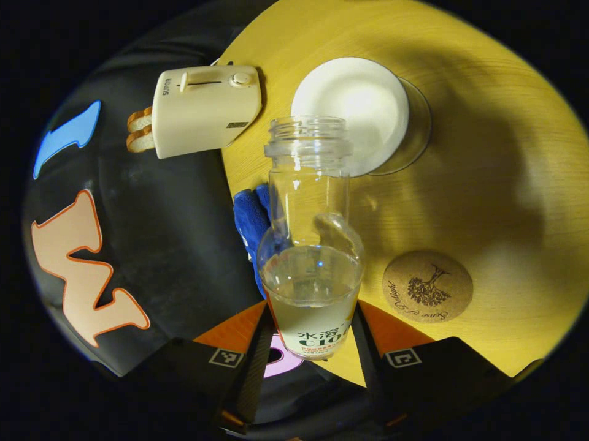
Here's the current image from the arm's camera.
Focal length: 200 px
| point (x=219, y=318) depth value | 0.40m |
| distance from camera to the round cork coaster at (x=427, y=286) | 0.13m |
| which farther point (x=377, y=211) vs point (x=251, y=333) | point (x=377, y=211) |
| which nearer point (x=250, y=90) vs point (x=432, y=307) | point (x=432, y=307) |
